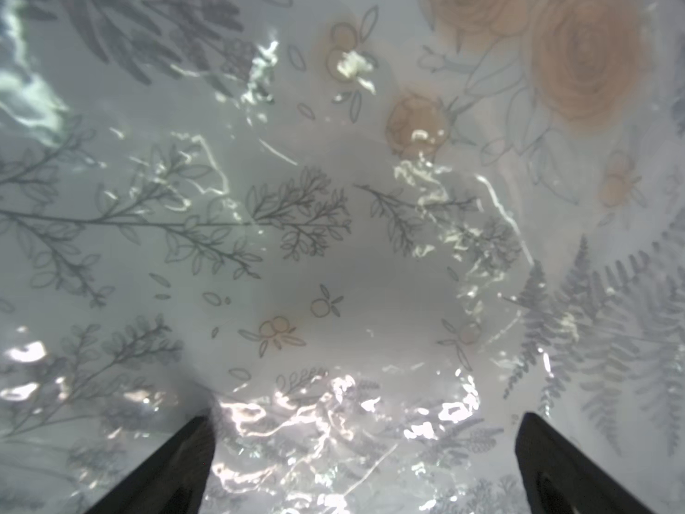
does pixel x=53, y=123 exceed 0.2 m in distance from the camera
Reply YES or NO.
NO.

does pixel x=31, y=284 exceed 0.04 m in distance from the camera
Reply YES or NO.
YES.

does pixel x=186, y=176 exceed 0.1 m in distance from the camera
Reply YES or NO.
NO.

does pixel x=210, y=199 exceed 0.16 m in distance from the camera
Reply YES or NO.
NO.

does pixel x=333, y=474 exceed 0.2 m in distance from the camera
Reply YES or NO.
NO.

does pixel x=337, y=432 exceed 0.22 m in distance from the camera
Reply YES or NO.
NO.

